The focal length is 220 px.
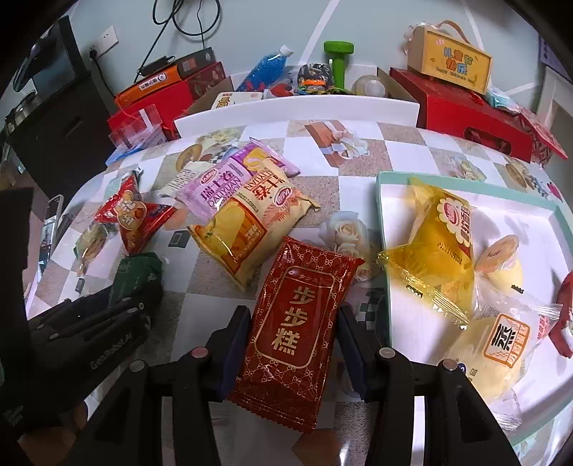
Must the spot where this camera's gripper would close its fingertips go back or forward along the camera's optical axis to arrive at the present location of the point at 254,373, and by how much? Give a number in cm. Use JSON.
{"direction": "back", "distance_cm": 3.1}

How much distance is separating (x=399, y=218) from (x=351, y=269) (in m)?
0.08

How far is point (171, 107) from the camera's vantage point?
366 millimetres

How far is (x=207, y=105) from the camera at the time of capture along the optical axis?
38.8cm

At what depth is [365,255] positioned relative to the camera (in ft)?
0.54

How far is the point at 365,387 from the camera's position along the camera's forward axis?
6.5 cm

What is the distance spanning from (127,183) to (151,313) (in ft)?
0.51

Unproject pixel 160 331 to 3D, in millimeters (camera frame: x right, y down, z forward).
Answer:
(-105, 64, 149)

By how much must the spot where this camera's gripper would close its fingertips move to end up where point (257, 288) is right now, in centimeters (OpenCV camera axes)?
(-2.5, -1.0, 3.1)

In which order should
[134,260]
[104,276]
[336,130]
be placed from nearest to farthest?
[134,260], [104,276], [336,130]

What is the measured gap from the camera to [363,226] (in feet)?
0.58

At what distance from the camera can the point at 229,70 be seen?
0.45 metres

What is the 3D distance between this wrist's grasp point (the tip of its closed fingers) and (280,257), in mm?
37

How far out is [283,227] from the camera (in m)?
0.17

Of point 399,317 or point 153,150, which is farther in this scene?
point 153,150

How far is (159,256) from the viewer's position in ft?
0.62

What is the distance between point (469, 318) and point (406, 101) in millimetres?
304

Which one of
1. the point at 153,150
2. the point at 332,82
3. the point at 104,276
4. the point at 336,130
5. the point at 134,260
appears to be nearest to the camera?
the point at 134,260

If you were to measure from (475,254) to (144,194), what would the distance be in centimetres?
38.5

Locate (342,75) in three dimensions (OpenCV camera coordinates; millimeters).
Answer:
(130, -438, 403)

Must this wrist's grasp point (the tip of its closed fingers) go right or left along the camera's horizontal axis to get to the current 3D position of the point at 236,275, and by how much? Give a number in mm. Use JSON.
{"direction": "left", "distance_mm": 37}

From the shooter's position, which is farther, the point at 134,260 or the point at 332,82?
the point at 332,82

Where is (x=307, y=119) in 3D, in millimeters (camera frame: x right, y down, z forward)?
(26, -196, 281)

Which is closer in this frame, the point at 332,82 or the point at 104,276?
the point at 104,276

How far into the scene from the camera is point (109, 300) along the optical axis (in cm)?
14.0

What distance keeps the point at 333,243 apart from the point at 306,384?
11.0cm

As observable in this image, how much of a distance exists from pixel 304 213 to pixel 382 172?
77 mm
